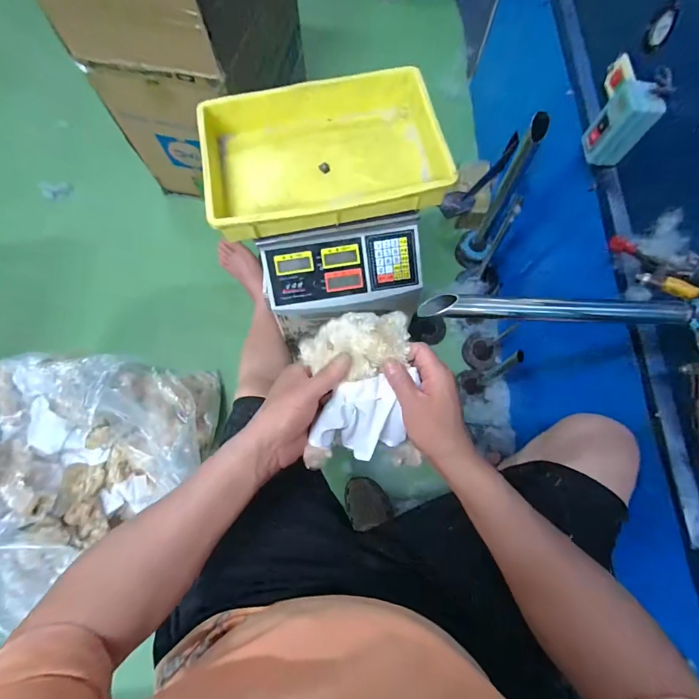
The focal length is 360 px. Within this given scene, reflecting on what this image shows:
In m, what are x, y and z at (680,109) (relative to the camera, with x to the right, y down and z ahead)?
(0.454, -0.330, 0.499)

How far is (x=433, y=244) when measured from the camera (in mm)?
1146

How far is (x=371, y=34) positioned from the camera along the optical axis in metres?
1.520

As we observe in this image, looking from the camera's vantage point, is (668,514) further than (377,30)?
No

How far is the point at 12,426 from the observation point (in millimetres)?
736

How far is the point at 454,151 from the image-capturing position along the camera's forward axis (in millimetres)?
1219

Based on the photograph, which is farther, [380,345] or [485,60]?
[485,60]

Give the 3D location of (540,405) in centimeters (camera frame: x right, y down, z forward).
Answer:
(44.7, 13.2, 85.1)

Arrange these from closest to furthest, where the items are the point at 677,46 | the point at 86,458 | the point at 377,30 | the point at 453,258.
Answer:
the point at 677,46
the point at 86,458
the point at 453,258
the point at 377,30

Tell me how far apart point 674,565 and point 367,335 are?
0.486 metres

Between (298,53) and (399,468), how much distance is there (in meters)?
1.274

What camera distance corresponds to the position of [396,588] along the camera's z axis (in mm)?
504

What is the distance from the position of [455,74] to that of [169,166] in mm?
1131

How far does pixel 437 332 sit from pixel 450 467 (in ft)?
2.378

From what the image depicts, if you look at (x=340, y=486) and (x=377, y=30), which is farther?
(x=377, y=30)

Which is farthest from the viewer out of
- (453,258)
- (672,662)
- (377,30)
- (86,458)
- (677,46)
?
(377,30)

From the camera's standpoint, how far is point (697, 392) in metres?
0.410

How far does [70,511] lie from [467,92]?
5.735 ft

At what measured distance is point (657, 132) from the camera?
20.86 inches

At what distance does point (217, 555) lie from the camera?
0.488 m

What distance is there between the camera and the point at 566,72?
738 millimetres

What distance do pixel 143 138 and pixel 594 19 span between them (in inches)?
42.20

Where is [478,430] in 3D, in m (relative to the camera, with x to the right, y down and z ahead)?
(0.328, 0.208, 0.927)
